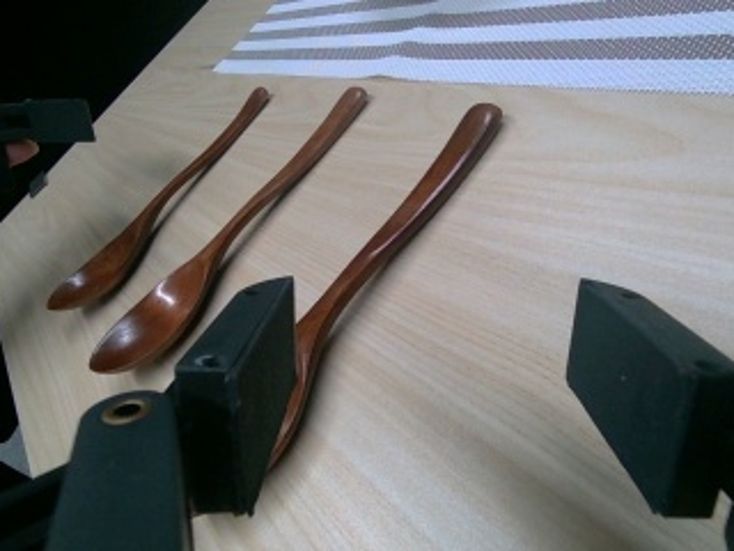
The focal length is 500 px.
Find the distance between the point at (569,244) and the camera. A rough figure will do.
about 15 centimeters

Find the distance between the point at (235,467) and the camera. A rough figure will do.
about 7 centimeters

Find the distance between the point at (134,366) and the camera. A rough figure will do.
about 22 centimeters

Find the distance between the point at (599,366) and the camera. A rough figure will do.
about 8 centimeters

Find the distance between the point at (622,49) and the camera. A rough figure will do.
about 18 centimeters

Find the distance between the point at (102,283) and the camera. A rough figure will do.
about 29 centimeters

